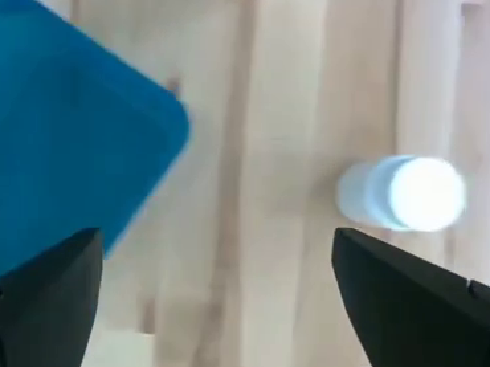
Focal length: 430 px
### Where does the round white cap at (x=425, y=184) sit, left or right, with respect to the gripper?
right

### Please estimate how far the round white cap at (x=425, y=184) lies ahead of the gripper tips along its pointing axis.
0.090 m

